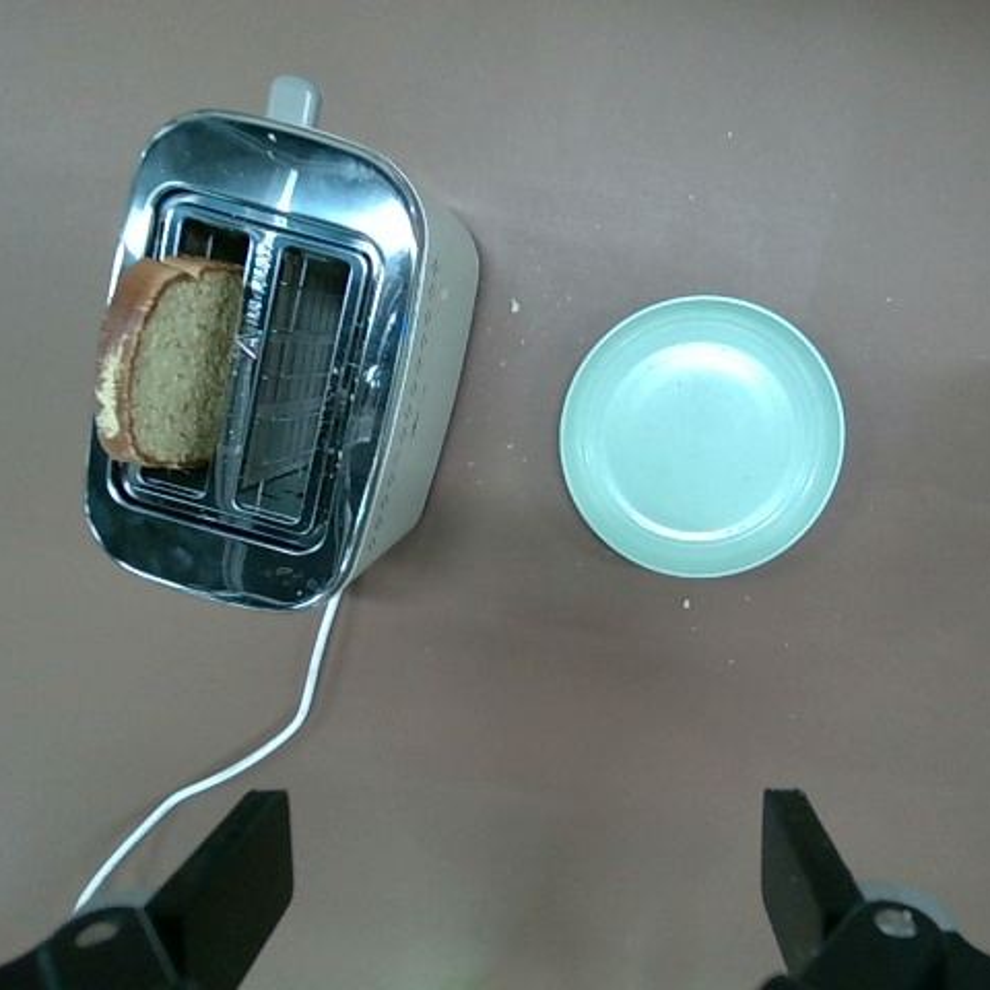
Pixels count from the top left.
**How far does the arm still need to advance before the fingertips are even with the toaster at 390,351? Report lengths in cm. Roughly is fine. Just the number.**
25

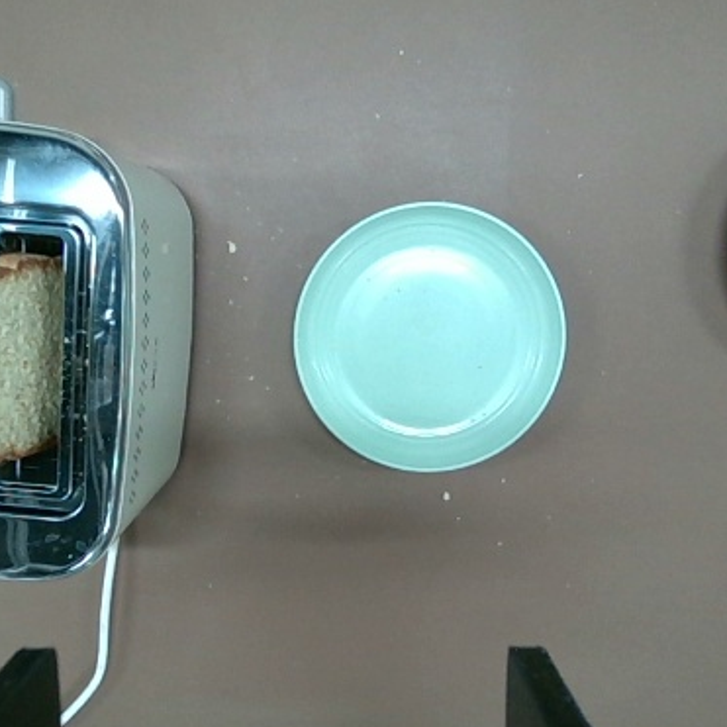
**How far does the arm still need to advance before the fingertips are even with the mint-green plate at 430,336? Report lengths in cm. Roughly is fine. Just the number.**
42

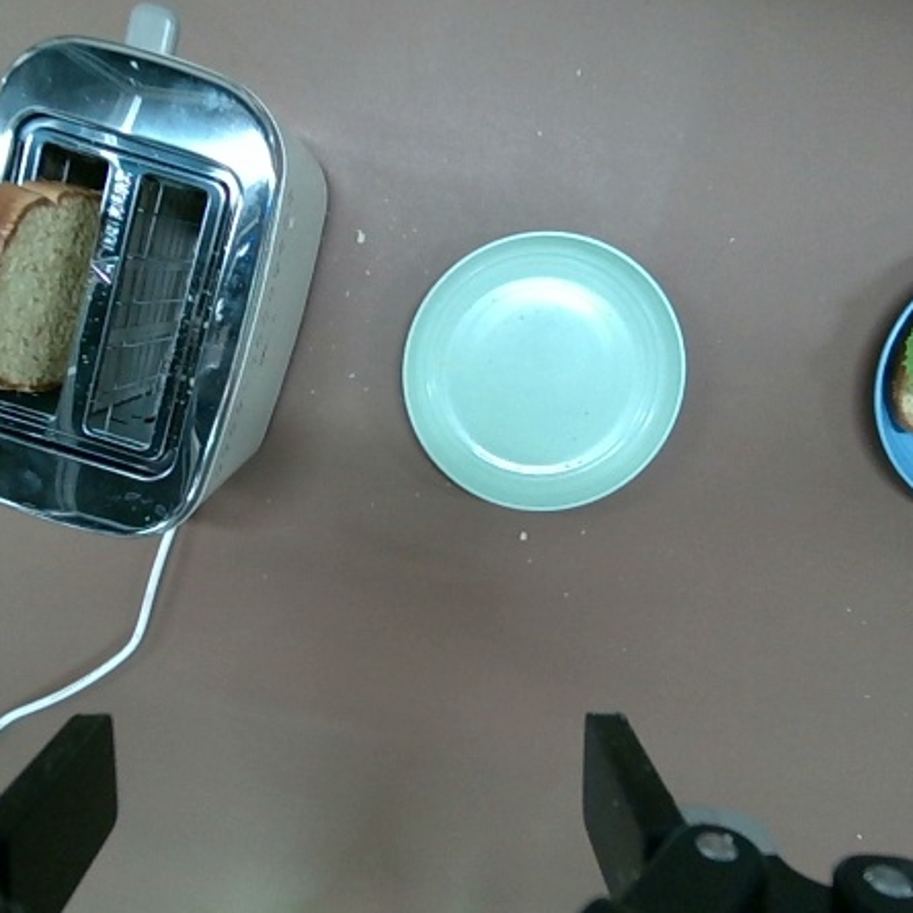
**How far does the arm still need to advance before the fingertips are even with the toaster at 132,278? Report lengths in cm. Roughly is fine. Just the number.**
27

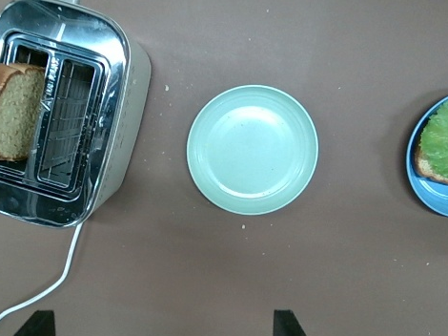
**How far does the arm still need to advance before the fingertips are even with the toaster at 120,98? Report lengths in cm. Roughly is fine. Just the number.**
25

